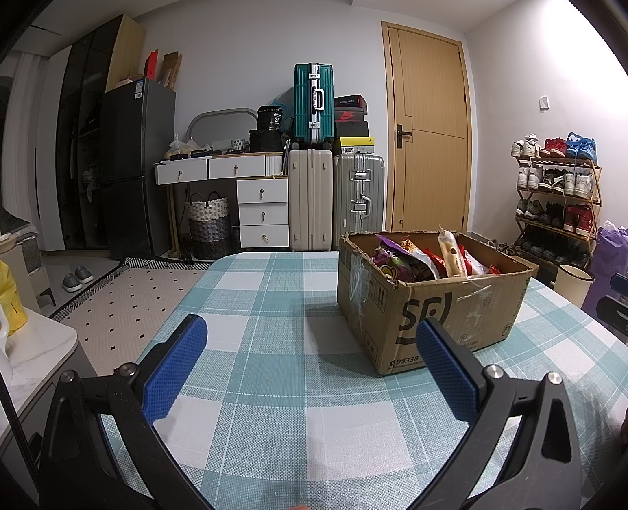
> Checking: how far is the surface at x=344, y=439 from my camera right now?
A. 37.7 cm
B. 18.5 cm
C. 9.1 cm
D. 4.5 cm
B
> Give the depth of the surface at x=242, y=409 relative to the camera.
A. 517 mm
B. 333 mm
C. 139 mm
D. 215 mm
D
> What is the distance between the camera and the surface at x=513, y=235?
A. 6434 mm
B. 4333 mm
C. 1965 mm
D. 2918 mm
C
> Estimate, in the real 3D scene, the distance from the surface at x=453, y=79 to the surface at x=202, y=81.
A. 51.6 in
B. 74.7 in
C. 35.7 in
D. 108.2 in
D
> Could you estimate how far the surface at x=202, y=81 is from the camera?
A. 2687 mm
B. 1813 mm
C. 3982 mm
B
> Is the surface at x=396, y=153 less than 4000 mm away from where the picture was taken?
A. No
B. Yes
B
